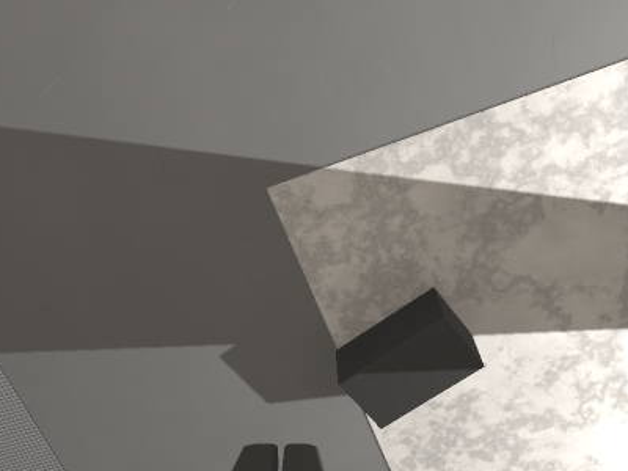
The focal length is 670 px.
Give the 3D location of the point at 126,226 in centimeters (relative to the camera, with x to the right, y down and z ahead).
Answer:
(-9.8, -0.5, 35.6)

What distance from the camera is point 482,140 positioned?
13.25 inches

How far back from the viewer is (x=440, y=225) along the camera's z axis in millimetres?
357

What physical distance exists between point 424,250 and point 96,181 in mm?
175

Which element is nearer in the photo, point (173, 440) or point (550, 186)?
point (550, 186)

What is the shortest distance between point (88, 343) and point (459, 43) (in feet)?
0.850

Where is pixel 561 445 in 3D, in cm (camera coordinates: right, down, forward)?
(15.9, 13.5, 42.5)

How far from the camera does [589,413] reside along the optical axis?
0.415 metres

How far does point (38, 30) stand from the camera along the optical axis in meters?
0.312

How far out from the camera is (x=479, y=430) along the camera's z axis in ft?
1.375

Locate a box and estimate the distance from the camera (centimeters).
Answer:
(407, 358), 35.5 centimeters

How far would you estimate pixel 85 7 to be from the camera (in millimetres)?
308

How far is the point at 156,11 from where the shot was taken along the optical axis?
0.309 meters

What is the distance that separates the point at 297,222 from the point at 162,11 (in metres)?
0.122

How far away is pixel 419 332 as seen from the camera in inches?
13.72

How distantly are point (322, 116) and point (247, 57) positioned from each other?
0.046 metres
